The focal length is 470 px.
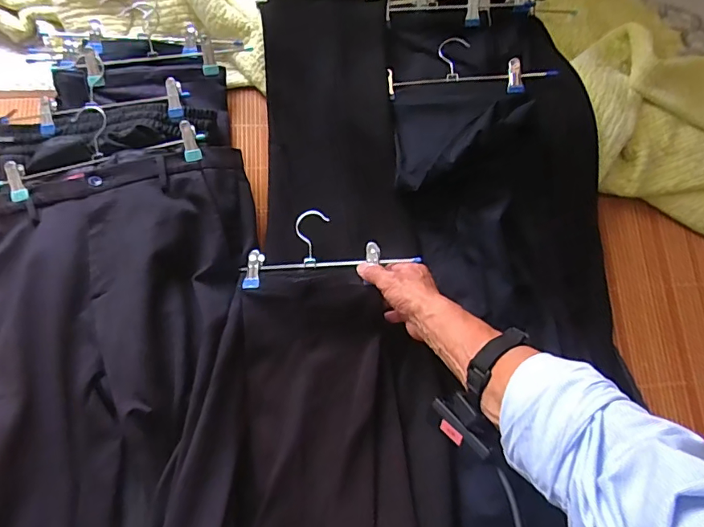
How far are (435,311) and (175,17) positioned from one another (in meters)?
0.617

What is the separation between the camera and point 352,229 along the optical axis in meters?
0.677

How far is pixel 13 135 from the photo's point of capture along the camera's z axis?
69.3 centimetres

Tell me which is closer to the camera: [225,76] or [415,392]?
[415,392]

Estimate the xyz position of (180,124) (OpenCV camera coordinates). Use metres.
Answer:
(-0.239, -0.195, 0.649)

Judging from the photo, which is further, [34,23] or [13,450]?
[34,23]

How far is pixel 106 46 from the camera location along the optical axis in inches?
27.44

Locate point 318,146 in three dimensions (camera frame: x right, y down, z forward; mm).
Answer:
(-49, -172, 686)

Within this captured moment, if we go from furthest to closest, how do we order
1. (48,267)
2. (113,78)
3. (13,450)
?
(113,78) → (48,267) → (13,450)

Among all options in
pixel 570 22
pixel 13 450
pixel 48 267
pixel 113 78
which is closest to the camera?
pixel 13 450

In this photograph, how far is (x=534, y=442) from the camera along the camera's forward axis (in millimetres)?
344

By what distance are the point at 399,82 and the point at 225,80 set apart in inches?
10.71

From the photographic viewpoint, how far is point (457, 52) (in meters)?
0.716

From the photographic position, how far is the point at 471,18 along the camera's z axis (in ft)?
2.342

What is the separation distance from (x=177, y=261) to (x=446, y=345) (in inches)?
14.70

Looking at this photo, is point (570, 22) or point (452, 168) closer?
point (452, 168)

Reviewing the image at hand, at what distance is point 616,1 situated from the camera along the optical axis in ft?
2.620

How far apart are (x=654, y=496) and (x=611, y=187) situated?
0.571 meters

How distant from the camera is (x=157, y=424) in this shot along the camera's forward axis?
545mm

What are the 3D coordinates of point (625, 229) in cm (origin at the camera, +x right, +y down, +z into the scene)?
(42.6, -5.3, 72.5)

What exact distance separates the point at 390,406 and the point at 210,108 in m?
0.502

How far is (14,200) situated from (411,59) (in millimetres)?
607

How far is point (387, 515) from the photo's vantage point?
53.7 cm
